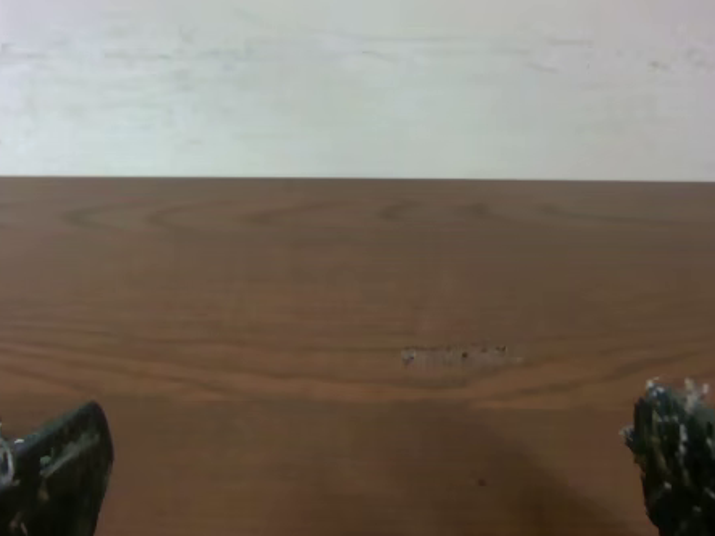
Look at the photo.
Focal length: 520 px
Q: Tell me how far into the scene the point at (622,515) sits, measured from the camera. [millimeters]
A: 256 millimeters
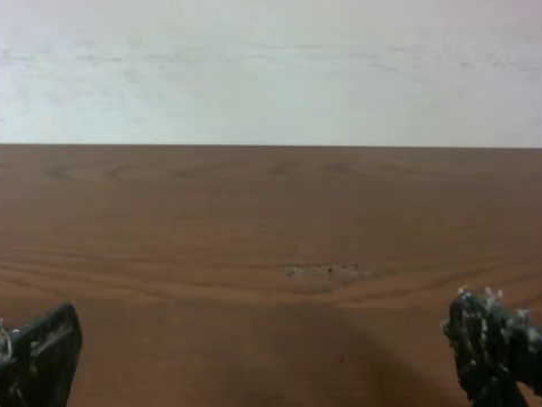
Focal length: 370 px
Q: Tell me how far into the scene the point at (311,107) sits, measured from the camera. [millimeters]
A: 557 millimeters
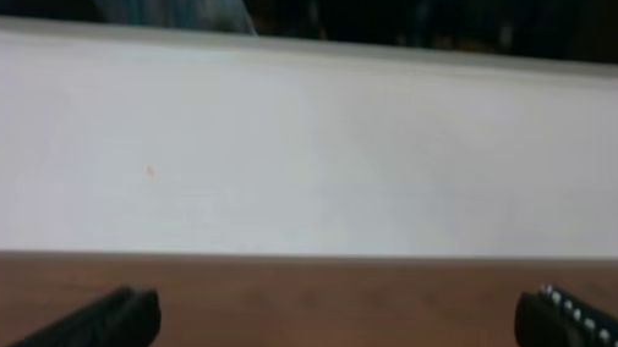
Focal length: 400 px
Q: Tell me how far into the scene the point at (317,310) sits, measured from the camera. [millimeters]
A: 633 millimeters
